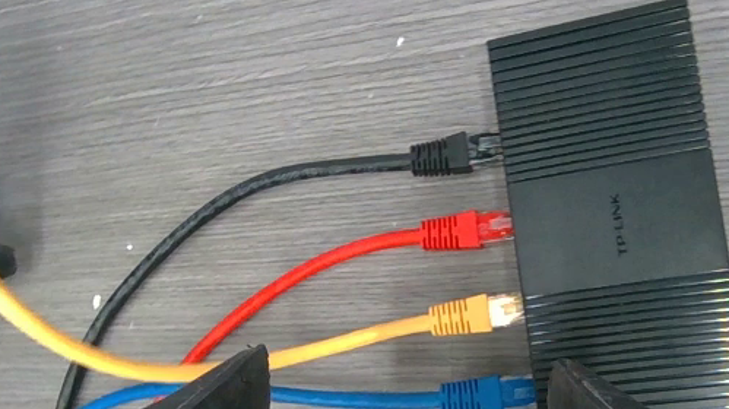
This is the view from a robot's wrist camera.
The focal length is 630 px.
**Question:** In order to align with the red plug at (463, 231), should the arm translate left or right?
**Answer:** Right.

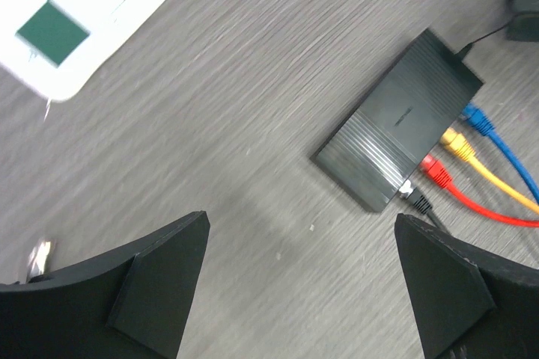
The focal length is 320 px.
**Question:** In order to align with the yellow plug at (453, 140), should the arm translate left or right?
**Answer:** Right.

